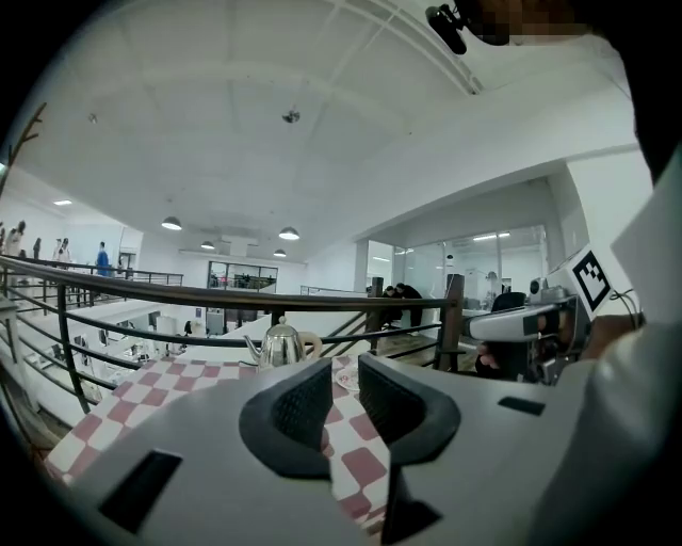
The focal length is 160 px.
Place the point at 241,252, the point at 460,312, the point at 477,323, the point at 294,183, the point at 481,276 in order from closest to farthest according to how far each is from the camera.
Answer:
the point at 477,323, the point at 460,312, the point at 481,276, the point at 294,183, the point at 241,252

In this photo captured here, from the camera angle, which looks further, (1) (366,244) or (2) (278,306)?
(1) (366,244)

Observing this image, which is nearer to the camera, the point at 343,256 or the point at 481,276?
the point at 481,276

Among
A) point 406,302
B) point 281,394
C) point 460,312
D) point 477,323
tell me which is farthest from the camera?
point 460,312

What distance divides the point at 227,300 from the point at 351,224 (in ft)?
9.959

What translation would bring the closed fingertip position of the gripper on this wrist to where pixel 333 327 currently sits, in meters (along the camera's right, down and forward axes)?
(-0.172, 0.745, 2.292)

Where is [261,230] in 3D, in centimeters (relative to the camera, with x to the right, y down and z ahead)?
(-293.2, -162.4, 526.2)

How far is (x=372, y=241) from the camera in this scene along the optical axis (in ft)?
13.308

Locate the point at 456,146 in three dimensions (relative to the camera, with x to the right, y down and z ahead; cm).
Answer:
(130.5, -150.1, 132.2)

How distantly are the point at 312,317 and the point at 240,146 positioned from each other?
3.444 metres

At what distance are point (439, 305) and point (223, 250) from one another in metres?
6.895

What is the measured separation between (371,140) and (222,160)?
304.9cm

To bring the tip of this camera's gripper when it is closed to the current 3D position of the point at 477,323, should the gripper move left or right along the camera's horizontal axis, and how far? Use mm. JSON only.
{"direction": "right", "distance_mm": 131}

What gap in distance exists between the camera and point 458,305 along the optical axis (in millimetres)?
1419

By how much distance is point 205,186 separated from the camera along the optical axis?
121.85 inches

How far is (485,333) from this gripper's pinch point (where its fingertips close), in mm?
135

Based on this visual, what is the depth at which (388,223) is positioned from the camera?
2.484 m

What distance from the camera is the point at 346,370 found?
58.7 centimetres

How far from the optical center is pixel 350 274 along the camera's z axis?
3745mm

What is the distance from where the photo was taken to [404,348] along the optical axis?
280.3cm

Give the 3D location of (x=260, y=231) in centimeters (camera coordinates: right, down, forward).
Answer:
(-300.7, -160.6, 532.4)

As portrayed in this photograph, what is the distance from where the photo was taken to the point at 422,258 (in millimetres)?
4069

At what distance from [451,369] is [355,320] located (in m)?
1.624

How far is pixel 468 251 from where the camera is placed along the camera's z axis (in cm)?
303.4

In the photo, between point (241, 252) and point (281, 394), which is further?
point (241, 252)

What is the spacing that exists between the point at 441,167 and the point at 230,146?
3613mm

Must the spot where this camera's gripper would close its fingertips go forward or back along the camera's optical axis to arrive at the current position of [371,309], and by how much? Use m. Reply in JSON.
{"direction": "forward", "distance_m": 0.825}
